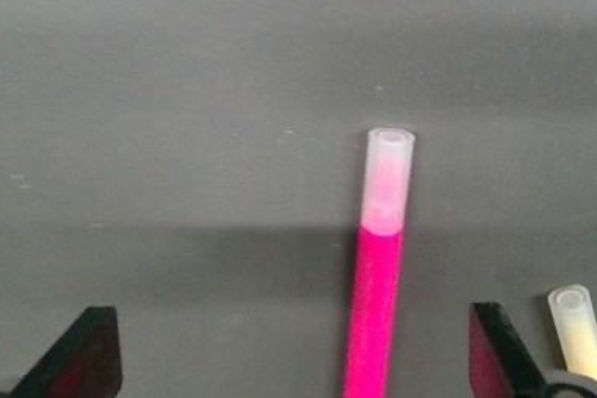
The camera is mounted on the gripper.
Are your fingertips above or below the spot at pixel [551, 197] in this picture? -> The fingertips appear below the spot at pixel [551, 197] in the picture.
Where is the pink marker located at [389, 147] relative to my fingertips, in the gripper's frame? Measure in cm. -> Go 3.0 centimetres to the right, 4.7 centimetres up and 5.3 centimetres forward.
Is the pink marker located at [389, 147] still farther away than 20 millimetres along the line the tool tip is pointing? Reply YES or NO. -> YES.
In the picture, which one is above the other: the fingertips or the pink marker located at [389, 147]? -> The pink marker located at [389, 147] appears above the fingertips in the picture.
